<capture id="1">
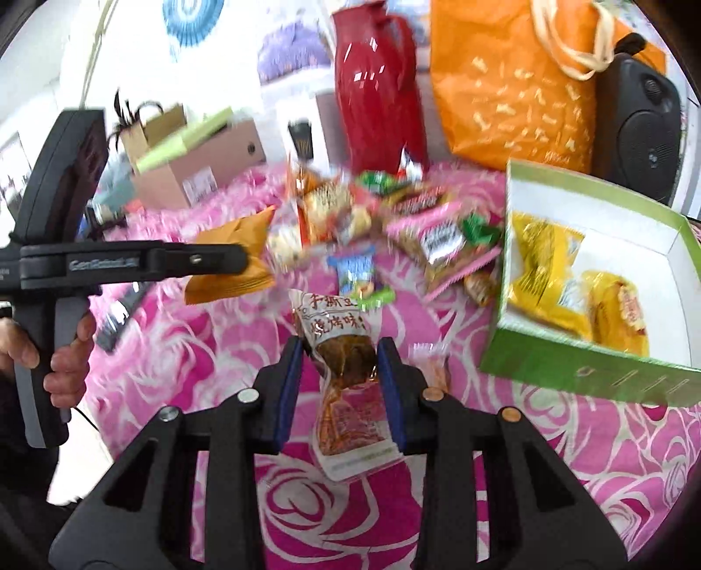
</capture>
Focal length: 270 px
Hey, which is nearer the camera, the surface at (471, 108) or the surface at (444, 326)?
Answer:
surface at (444, 326)
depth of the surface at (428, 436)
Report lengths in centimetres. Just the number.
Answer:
6.2
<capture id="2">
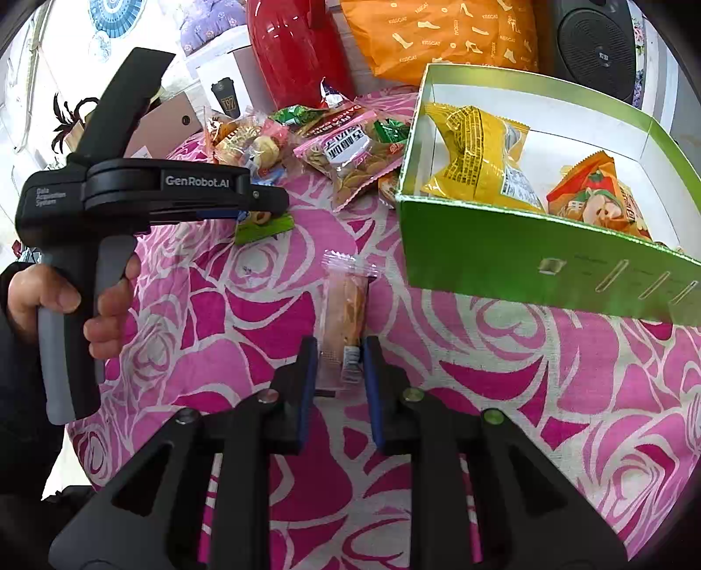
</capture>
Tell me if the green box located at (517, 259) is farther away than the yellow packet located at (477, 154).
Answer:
No
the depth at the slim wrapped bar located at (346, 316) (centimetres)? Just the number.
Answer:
12.5
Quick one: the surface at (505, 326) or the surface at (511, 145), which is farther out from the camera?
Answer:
surface at (511, 145)
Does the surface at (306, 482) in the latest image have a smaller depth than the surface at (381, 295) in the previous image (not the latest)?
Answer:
Yes
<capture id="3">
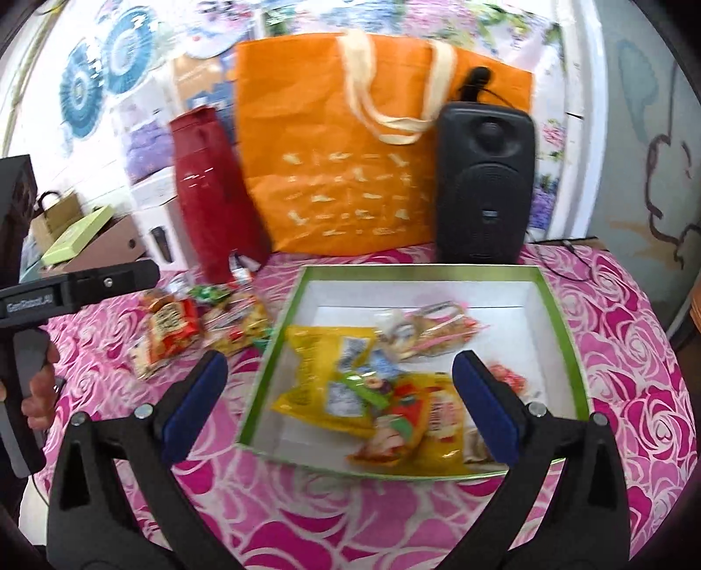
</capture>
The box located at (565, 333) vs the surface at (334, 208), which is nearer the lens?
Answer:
box located at (565, 333)
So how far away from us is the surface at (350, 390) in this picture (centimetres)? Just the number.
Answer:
22.6
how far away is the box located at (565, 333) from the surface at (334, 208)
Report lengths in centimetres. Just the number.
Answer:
32.3
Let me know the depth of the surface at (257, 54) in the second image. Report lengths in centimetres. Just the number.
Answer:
28.2
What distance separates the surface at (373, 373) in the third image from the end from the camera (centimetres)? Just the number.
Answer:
11.3
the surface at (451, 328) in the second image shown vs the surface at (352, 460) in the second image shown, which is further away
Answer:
surface at (451, 328) in the second image shown
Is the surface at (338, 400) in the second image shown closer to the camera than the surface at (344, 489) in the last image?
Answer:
Yes
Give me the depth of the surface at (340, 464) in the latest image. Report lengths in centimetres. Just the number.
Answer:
19.4
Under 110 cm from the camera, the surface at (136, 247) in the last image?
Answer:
Yes
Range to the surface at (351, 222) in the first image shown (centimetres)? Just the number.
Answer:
25.2
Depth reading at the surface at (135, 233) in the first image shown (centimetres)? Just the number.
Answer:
51.2
